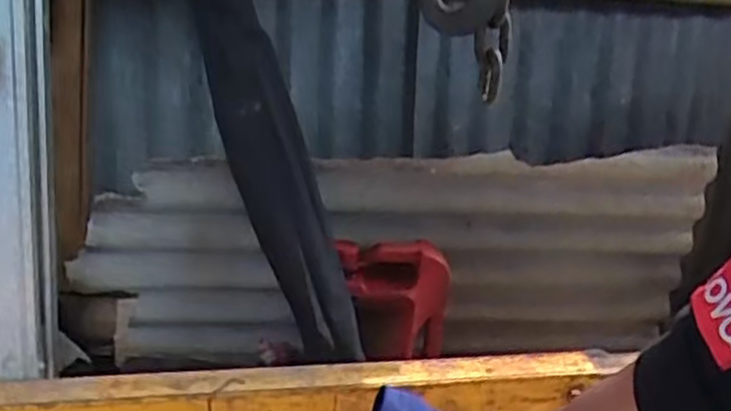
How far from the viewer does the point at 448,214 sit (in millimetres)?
1247

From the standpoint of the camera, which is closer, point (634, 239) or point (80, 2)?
point (80, 2)

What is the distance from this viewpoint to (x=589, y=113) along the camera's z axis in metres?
1.422

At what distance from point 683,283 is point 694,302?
1.206m

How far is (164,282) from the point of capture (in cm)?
129.6

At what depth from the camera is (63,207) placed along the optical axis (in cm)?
125.4

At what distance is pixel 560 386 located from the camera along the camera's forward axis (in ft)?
3.709

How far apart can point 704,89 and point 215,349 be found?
98.3 centimetres

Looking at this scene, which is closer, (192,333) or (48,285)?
(48,285)

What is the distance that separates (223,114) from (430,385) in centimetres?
46.8

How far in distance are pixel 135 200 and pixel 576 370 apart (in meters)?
0.695

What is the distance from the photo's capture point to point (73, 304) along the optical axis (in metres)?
1.305

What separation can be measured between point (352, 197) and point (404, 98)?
45.7cm

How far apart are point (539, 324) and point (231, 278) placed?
0.552 meters

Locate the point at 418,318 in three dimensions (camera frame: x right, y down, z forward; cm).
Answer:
(8.5, 18.2, 127.3)

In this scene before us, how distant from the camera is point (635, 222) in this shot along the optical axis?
1.302 m

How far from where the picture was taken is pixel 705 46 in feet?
4.622

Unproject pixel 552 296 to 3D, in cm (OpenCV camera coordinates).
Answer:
(32.7, 15.8, 137.5)

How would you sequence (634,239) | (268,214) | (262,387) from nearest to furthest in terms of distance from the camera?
(262,387) → (268,214) → (634,239)

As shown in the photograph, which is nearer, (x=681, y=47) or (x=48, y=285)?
(x=48, y=285)

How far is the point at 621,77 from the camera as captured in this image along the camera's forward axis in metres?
1.414

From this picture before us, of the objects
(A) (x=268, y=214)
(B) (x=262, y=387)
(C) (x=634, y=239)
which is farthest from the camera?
(C) (x=634, y=239)

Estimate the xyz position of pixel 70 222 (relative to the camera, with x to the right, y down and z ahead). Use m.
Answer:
(-0.469, 0.027, 1.273)
